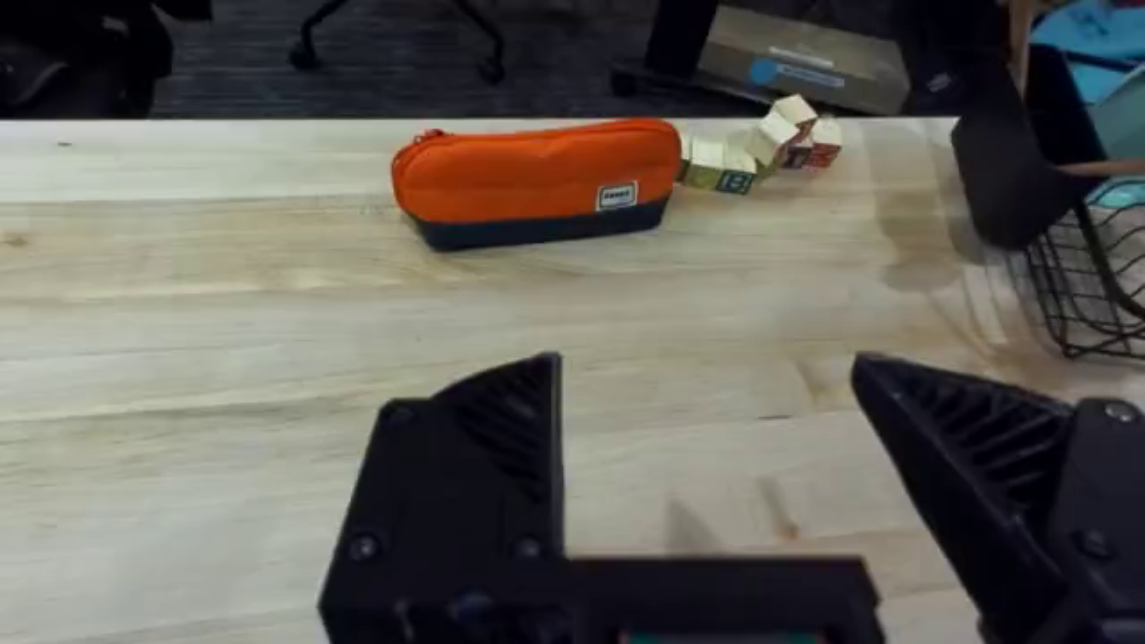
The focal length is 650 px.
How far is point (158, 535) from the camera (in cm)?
40.8
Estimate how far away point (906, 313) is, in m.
0.568
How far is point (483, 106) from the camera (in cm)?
185.1
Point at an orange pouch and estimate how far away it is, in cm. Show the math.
Pixel: (535, 176)
Edges: (395, 192), (677, 177)
Size in the image = √((677 − 395)² + (192 − 177)²) = 282 px
True size ≈ 23.1 cm
Distance = focal length × true size / size in the image = 650 × 23.1 / 282 = 53.2 cm
